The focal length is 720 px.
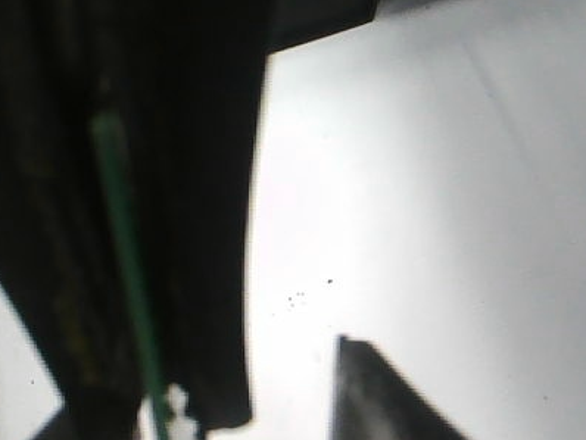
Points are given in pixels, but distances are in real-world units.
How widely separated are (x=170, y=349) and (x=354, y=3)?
0.280 metres

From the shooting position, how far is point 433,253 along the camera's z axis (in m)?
0.283

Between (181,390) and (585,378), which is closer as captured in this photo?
(181,390)

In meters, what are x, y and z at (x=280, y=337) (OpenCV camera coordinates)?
(-0.005, 0.044, 0.273)

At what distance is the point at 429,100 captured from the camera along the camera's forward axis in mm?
313

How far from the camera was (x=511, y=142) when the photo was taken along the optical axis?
0.301 m

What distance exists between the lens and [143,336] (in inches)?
2.63

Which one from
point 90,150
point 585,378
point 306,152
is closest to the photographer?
point 90,150

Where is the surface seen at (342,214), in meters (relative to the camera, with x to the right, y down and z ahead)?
(0.020, -0.002, 0.293)

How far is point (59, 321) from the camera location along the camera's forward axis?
67 millimetres

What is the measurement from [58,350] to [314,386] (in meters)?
0.200

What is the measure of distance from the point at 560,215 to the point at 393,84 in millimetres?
86

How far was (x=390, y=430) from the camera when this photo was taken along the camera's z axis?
0.285ft

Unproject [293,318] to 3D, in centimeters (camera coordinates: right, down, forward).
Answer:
(0.0, 3.7, 27.5)

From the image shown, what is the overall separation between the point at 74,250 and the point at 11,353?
0.789ft

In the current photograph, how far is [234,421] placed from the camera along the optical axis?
7.7 cm

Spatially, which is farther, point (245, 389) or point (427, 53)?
point (427, 53)

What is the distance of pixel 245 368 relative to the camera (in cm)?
7.0

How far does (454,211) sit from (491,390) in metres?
0.069

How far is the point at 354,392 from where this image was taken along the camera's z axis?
98 mm

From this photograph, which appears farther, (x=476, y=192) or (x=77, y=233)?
(x=476, y=192)

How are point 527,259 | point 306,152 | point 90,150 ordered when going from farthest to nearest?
point 306,152 > point 527,259 > point 90,150

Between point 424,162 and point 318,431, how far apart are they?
11.5 cm
